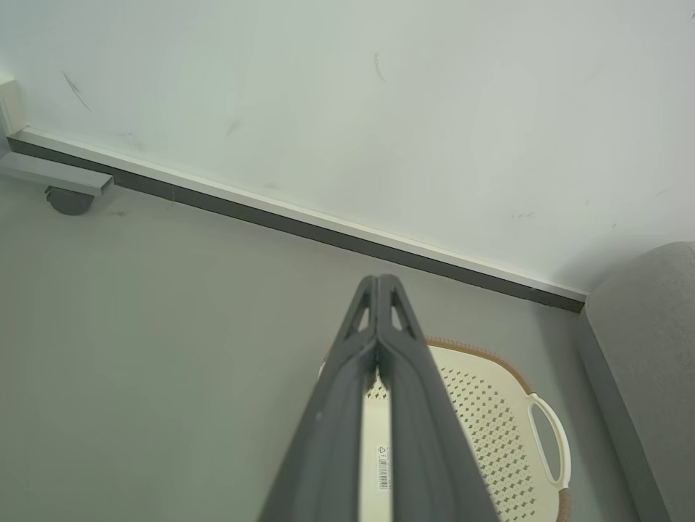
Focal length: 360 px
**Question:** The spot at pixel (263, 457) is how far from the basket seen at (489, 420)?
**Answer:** approximately 32.0cm

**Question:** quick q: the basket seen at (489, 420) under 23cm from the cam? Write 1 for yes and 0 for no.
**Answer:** 0

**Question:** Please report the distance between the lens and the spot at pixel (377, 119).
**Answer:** approximately 56.9cm

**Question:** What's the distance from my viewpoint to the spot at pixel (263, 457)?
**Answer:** approximately 45.8cm

